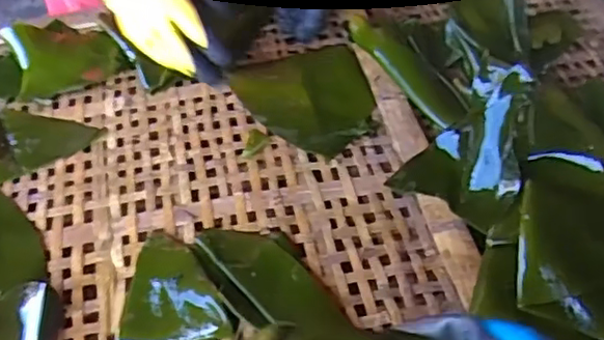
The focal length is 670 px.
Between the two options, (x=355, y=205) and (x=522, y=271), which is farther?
(x=355, y=205)

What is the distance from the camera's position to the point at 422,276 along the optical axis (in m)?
0.608

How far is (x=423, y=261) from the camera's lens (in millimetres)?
618

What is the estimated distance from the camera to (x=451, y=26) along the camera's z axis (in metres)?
0.758

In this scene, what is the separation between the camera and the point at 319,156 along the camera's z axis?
700mm

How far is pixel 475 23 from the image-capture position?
756mm

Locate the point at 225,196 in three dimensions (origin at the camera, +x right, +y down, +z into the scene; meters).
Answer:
(-0.076, 0.026, 0.664)

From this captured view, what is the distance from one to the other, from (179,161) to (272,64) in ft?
0.576

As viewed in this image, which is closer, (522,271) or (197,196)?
(522,271)

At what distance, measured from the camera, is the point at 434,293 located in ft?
1.957

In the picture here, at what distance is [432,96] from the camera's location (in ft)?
2.402

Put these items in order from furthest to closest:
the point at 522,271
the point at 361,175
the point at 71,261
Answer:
the point at 361,175
the point at 71,261
the point at 522,271

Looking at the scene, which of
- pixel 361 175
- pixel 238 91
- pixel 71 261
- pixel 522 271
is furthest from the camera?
pixel 238 91

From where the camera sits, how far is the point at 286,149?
0.704 m

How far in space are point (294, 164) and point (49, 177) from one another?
25.7 centimetres

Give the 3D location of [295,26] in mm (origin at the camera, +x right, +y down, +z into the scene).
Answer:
(-8, -177, 823)

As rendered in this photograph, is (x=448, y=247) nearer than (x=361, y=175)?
Yes

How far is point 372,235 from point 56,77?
43.9cm

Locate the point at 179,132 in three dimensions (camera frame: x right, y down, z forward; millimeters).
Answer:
(-134, -41, 729)

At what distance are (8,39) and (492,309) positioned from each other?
66.0cm

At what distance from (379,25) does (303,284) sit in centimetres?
36.2

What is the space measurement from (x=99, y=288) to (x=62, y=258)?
0.053 meters

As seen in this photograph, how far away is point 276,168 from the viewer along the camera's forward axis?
0.687 m
